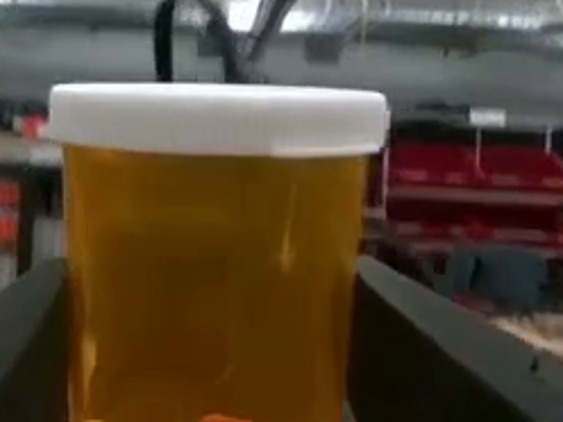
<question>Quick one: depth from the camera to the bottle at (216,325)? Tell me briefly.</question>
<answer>Close to 9 cm.</answer>
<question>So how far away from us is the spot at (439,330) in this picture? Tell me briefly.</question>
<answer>Roughly 9 cm.</answer>
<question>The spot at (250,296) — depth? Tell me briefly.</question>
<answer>9 cm, roughly.</answer>
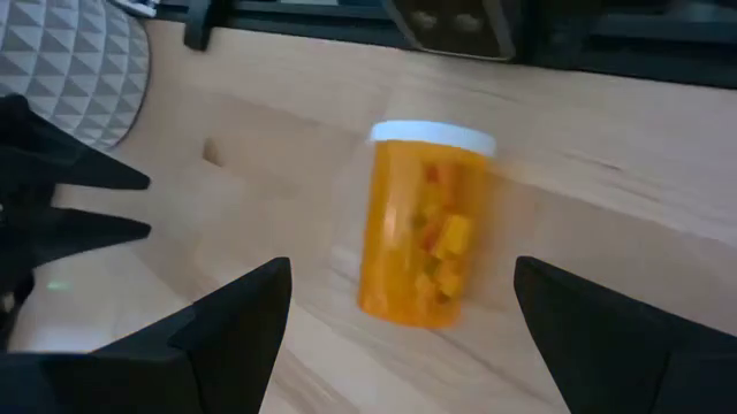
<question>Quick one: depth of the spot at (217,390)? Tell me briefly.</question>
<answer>Close to 7 cm.</answer>
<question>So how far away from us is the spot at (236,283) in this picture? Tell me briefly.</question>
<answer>Roughly 9 cm.</answer>
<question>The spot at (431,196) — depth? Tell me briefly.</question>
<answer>12 cm, roughly.</answer>
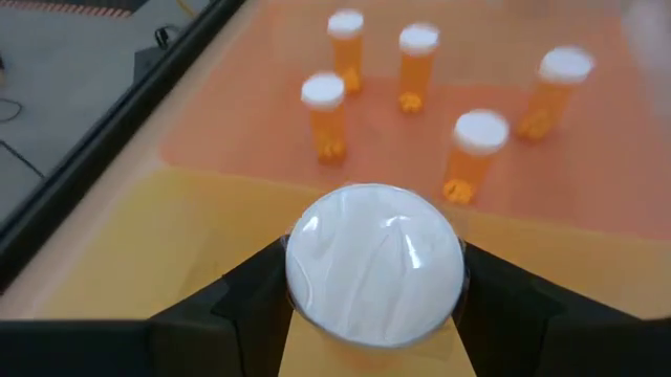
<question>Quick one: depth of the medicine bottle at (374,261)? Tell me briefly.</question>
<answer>Close to 9 cm.</answer>
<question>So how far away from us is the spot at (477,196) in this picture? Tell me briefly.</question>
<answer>Roughly 23 cm.</answer>
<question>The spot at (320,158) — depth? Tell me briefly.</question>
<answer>25 cm, roughly.</answer>
